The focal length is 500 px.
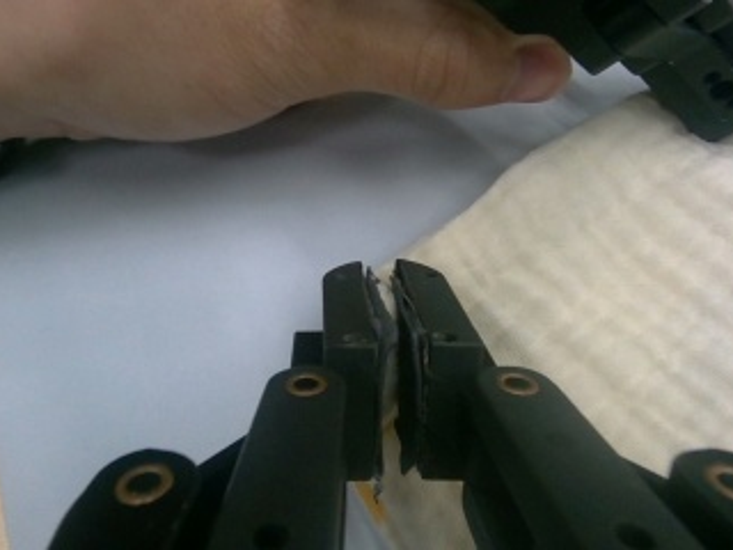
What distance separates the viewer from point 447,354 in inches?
2.94

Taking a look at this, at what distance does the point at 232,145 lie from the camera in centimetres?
14.9

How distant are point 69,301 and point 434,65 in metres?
0.105

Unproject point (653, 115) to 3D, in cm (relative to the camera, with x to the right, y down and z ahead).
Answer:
(8.0, -4.4, 14.3)

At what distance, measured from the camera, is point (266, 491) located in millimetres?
52

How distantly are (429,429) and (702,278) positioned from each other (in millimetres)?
84

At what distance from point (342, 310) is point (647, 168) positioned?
0.100 m

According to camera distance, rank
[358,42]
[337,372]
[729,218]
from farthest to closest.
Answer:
1. [729,218]
2. [358,42]
3. [337,372]

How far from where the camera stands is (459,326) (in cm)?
8.0

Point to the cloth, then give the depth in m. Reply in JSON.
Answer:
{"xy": [656, 301], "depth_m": 0.118}

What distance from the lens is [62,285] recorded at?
0.413 ft

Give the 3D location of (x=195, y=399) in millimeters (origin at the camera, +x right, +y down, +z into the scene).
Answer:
(-39, 29, 112)

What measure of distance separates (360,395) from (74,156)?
128mm

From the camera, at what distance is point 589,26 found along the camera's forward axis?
0.106m

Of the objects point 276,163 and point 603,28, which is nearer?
point 603,28

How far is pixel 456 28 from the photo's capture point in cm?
10.2

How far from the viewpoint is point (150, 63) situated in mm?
100

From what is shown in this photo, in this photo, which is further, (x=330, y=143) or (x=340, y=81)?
(x=330, y=143)
